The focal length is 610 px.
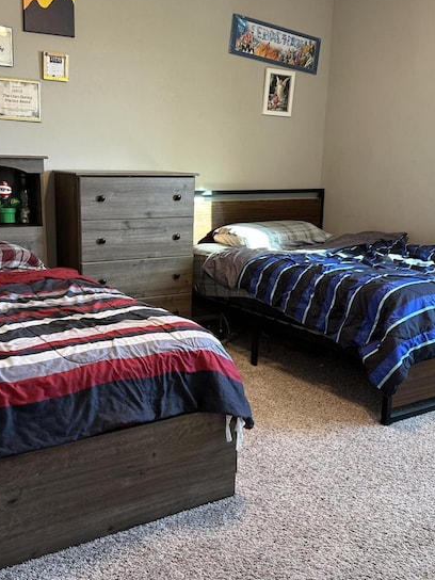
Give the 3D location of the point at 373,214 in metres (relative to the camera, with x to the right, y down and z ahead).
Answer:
(1.25, -0.60, 5.07)

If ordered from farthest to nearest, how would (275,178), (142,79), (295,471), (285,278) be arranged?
(275,178), (142,79), (285,278), (295,471)

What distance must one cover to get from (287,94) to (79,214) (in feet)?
7.46

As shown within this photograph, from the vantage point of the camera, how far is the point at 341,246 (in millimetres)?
4497

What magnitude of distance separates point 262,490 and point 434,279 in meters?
1.55

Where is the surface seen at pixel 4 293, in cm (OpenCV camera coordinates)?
(-99, 2, 279)

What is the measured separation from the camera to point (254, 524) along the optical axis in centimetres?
224

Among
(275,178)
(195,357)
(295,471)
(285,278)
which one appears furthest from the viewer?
(275,178)

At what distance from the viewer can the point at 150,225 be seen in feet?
13.0

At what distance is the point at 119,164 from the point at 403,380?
2.45 meters

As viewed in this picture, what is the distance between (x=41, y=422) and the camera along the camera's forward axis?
72.6 inches

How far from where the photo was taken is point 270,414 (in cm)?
323

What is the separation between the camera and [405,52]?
4665 millimetres

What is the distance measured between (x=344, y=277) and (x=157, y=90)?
2.03m

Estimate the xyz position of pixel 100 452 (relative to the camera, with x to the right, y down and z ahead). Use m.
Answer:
(-0.39, 0.54, 2.00)

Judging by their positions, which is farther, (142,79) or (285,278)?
(142,79)

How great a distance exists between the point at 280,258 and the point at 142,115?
1.49 meters

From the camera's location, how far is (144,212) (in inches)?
154

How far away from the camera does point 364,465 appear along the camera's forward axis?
273 centimetres

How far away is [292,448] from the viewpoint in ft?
9.40

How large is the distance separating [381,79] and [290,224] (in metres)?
1.30

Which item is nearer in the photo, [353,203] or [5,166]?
[5,166]

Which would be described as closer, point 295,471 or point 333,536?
point 333,536
